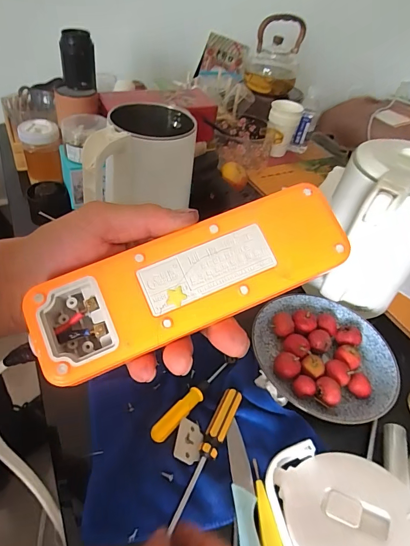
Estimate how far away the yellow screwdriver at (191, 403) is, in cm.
40.9
